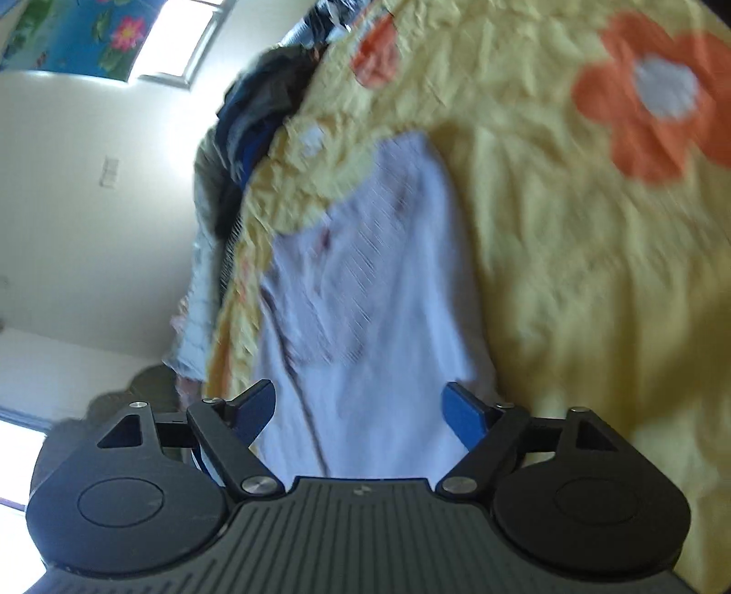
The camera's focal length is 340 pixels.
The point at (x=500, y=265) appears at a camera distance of 0.144 m.
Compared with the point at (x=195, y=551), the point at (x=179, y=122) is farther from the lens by 1.429 m.
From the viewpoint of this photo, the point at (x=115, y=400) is 1.463 m away.
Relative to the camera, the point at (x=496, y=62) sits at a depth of 0.155 m.
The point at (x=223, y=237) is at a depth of 0.894 m.
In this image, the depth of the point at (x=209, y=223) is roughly 0.894 m.
